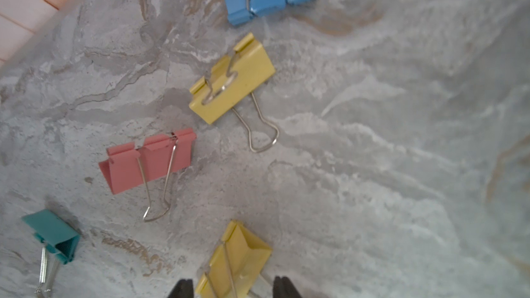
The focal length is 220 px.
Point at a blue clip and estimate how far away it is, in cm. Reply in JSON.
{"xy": [53, 233], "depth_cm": 18.1}
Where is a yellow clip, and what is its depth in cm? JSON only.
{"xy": [218, 95], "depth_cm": 12.2}
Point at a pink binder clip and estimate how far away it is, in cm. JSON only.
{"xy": [133, 166], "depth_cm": 11.5}
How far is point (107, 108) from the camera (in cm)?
17.8
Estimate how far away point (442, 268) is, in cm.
9.4
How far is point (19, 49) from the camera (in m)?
0.23
